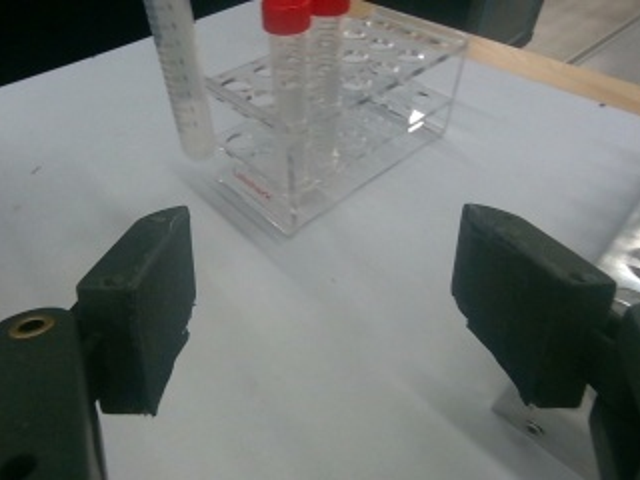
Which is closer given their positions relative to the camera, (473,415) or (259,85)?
(473,415)

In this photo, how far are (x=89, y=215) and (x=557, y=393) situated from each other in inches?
10.93

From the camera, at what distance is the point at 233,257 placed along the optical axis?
0.820 feet

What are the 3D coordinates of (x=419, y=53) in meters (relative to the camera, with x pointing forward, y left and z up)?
(0.274, -0.061, 0.116)

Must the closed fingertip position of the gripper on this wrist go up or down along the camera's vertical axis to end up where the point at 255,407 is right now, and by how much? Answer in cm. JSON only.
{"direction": "down", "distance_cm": 6.6}

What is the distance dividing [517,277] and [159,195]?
254mm

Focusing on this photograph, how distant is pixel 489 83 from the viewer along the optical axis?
1.276 ft

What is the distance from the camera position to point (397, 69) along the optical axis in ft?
0.854

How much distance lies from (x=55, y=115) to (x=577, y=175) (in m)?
0.407

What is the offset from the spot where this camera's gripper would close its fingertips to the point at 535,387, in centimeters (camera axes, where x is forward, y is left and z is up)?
(-3.4, -3.6, -1.7)

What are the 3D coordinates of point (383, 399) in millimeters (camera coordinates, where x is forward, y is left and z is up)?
(195, -28, -71)

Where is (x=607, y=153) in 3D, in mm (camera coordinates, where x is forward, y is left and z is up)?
(319, -203, 62)

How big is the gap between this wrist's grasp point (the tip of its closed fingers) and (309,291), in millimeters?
123

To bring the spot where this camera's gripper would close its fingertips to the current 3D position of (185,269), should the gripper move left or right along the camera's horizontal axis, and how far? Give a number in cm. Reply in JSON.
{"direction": "left", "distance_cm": 3.2}

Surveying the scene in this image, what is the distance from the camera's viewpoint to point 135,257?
0.256ft

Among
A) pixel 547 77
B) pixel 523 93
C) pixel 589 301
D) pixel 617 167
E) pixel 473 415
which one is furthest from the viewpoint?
pixel 547 77

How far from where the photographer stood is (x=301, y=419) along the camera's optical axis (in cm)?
18.8

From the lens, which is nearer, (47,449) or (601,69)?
(47,449)

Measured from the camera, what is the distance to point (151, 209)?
0.278 meters

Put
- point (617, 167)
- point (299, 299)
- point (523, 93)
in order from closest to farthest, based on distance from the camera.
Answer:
point (299, 299), point (617, 167), point (523, 93)

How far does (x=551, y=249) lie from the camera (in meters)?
0.082

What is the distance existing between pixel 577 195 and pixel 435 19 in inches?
52.33

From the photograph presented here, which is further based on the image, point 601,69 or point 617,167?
point 601,69

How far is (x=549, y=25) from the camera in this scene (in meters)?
2.262

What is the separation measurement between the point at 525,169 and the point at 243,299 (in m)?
0.212

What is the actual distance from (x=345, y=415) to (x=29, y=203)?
249mm

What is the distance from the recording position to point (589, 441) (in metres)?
0.162
